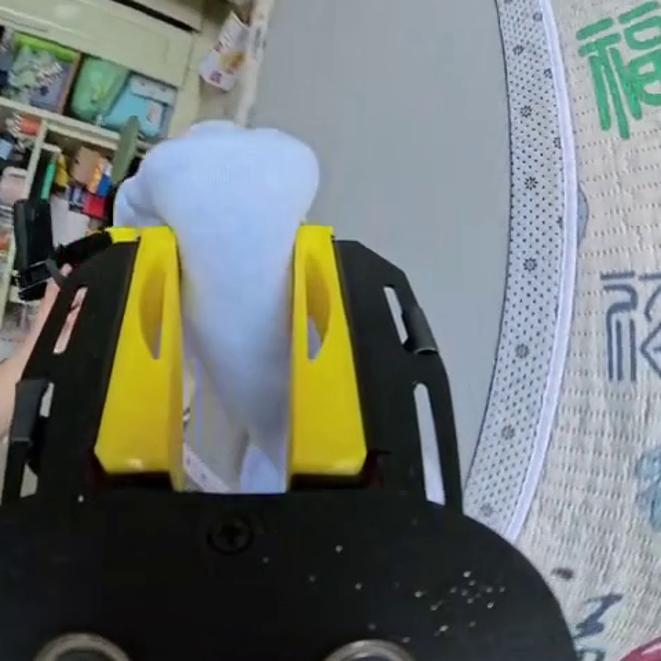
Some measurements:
Prompt: the depth at the spot at (210, 29)? (in centimetres) Use a full sentence.
Response: The spot at (210, 29) has a depth from the camera of 213.2 centimeters.

Prompt: the depth at the spot at (310, 449)? (in centimetres) Use a full sentence.
Response: The spot at (310, 449) has a depth from the camera of 6.9 centimeters.

Prompt: the depth at the spot at (539, 135)? (in centimetres) Use a full sentence.
Response: The spot at (539, 135) has a depth from the camera of 28.9 centimeters.

Prompt: the depth at the spot at (378, 342)? (in centimetres) Use a full sentence.
Response: The spot at (378, 342) has a depth from the camera of 8.7 centimeters.

Prompt: the depth at the spot at (13, 109)? (in centimetres) Use a full sentence.
Response: The spot at (13, 109) has a depth from the camera of 149.7 centimeters.

Prompt: the depth at the spot at (544, 411)? (in centimetres) Use a full sentence.
Response: The spot at (544, 411) has a depth from the camera of 29.2 centimeters.

Prompt: What's the z-distance of the spot at (344, 2) from the camera? (in centimetres) Use a full sentence.
Response: In camera coordinates, the spot at (344, 2) has a depth of 46.5 centimeters.

